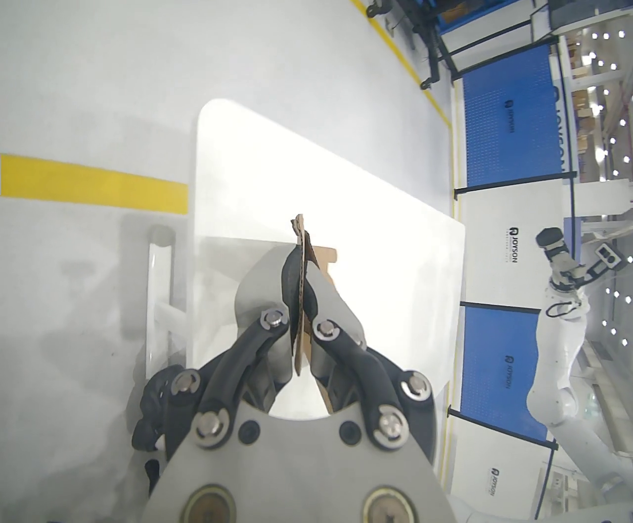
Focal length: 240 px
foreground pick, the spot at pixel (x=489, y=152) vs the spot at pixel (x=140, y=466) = the spot at pixel (x=140, y=466)
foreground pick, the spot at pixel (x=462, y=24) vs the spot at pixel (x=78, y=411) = the spot at pixel (x=78, y=411)
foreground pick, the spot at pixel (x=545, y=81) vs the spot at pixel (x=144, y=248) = the spot at pixel (x=144, y=248)
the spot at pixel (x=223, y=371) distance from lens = 0.07 meters
